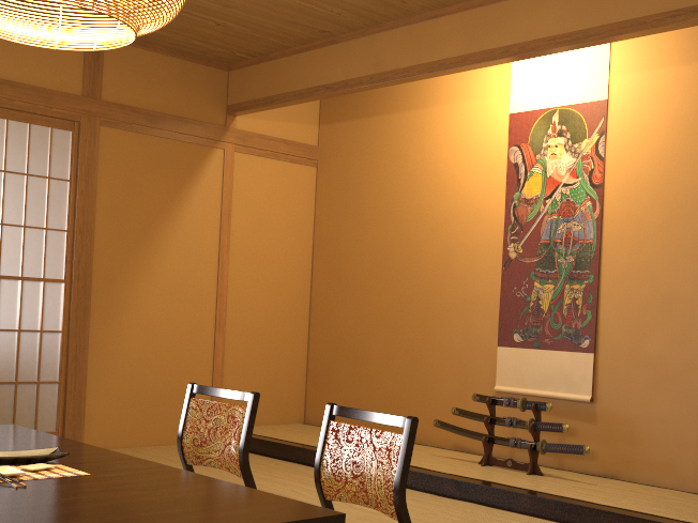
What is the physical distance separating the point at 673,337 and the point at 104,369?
322cm

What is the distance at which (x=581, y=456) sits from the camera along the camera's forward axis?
514cm

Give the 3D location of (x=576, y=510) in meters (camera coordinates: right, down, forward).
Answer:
(1.01, 1.11, 4.20)

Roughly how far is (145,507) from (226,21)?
3.59 m

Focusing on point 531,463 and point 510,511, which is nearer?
point 510,511

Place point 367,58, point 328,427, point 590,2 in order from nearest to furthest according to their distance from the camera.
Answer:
point 328,427, point 590,2, point 367,58

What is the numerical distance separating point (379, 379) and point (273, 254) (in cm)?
115

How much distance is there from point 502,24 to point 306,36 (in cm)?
135

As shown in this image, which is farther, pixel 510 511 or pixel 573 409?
pixel 573 409

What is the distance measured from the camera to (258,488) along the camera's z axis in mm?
4660

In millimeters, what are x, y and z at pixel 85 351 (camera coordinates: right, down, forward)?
(-1560, 531, 5545)

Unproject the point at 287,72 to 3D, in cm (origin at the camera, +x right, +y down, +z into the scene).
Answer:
(-38, -116, 588)

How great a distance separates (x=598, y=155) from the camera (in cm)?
522

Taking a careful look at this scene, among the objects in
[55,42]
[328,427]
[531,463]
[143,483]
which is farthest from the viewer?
[531,463]

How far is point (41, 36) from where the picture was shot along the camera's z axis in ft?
9.93

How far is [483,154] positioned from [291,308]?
1797mm

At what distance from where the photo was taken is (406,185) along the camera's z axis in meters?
6.22

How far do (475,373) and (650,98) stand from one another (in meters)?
1.84

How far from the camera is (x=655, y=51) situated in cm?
504

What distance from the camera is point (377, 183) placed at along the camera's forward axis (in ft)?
21.0

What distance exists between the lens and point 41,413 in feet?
28.7

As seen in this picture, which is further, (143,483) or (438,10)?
(438,10)

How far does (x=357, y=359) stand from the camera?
6.43m
